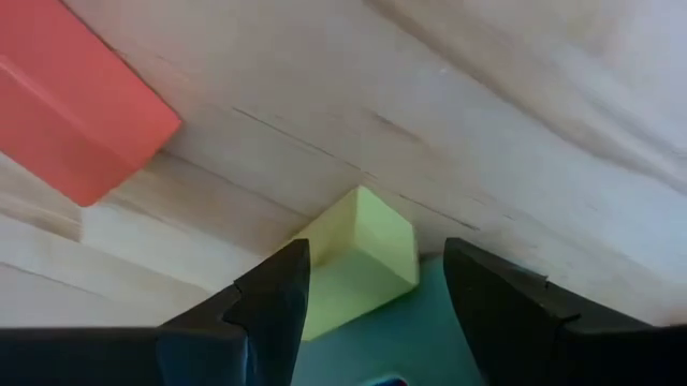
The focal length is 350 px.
### Which half of the photo, right or left, would you crop off to get rid of the orange block at pixel column 87, row 122?
Left

### If the picture were reflected across its vertical centre line, is the orange block at pixel column 87, row 122 then to the right or left of the yellow-green block at pixel column 363, row 250?
Right

### Cutting away the image from the top down, is the orange block at pixel column 87, row 122 gone before the yellow-green block at pixel column 363, row 250?
Yes

